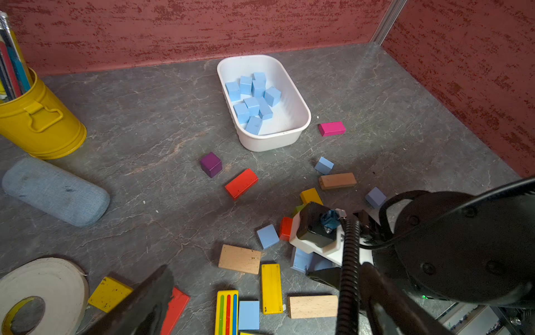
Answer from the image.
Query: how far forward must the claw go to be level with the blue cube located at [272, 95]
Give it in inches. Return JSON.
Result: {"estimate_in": 17}
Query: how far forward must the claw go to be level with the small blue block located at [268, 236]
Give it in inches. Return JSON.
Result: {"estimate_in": 7}
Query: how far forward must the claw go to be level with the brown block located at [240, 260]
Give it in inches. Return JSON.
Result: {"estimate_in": 5}
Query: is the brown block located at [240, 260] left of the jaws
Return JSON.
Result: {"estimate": true}
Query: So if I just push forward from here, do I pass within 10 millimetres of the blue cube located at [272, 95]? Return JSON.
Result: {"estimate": false}
